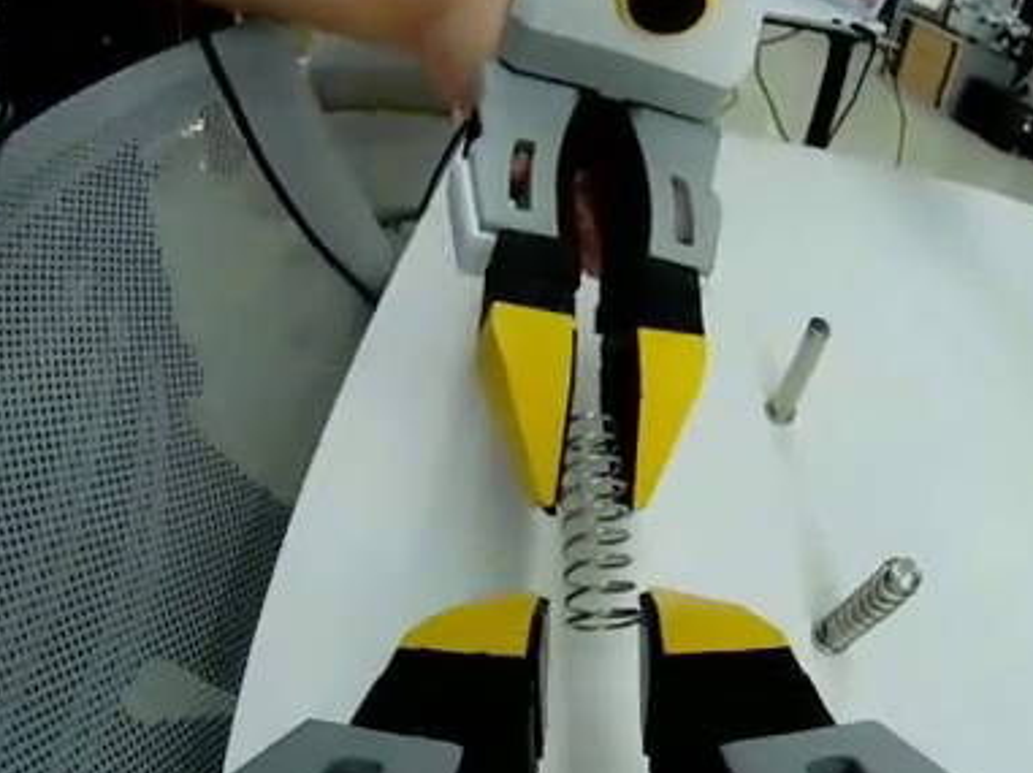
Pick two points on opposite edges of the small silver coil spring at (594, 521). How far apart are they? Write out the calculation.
Real size ≈ 1.5 cm
Opposite edges: (561, 525), (626, 518)
Size in the image = sqrt((626 - 561)^2 + (525 - 518)^2) = 65 px
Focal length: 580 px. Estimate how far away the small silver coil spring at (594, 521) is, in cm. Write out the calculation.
Depth = focal length * real size / size in the image = 580 * 1.5 / 65 = 13.4 cm
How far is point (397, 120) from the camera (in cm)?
140.2
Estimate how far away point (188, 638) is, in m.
0.168
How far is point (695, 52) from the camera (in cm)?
15.3
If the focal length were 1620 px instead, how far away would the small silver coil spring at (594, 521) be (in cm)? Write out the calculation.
Depth = focal length * real size / size in the image = 1620 * 1.5 / 65 = 37.4 cm
